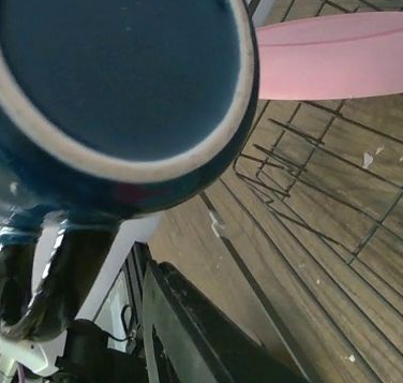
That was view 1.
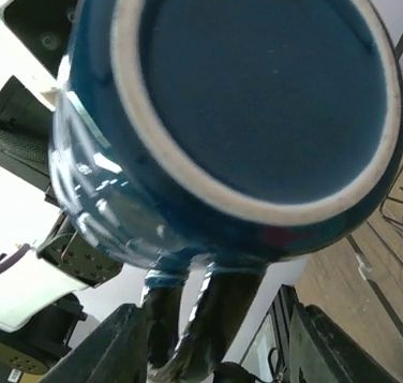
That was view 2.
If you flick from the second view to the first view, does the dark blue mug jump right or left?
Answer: left
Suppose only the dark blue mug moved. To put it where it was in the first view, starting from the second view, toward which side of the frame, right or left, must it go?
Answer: left
